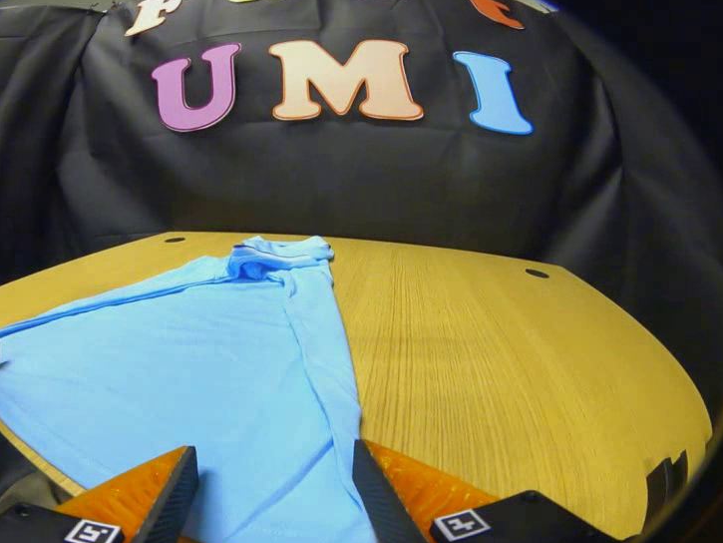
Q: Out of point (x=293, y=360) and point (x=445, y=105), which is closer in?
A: point (x=293, y=360)
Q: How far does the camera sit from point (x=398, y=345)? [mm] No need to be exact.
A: 287
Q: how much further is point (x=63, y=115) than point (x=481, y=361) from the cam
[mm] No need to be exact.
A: 330
